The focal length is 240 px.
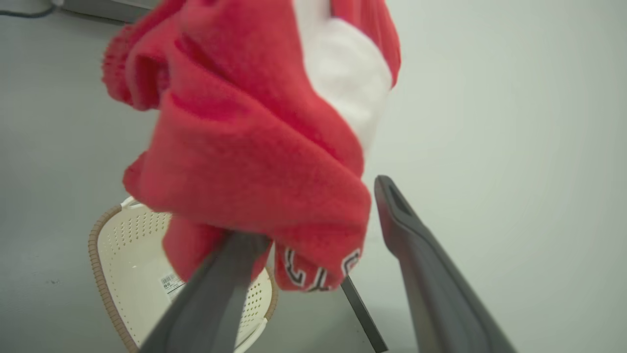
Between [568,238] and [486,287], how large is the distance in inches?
5.98

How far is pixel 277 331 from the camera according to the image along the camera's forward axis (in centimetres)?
54.9

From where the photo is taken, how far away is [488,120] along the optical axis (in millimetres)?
409

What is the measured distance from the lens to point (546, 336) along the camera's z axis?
14.37 inches

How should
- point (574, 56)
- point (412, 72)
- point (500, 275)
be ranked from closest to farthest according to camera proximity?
point (574, 56) → point (500, 275) → point (412, 72)

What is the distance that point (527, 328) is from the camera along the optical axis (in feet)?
1.259

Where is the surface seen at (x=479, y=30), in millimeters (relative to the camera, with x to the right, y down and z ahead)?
(281, -249, 404)

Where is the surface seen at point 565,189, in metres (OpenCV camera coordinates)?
(0.366, 0.019, 0.342)

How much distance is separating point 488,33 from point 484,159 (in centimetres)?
21.1

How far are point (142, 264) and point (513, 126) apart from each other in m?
0.705

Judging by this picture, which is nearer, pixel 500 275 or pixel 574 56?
pixel 574 56

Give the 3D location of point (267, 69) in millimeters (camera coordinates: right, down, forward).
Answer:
(-11, -26, 60)

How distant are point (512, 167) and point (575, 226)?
11.6cm

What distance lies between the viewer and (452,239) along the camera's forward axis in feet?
1.519

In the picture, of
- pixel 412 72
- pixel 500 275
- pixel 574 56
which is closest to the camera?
pixel 574 56

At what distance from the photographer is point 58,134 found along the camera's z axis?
0.505m

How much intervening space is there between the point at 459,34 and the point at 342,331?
717mm

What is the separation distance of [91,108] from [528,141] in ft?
2.993

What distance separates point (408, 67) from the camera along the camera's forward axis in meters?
0.502

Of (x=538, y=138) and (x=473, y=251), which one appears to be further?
(x=473, y=251)

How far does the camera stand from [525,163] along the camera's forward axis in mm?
376

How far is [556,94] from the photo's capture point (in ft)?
1.117

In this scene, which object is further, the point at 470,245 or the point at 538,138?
the point at 470,245
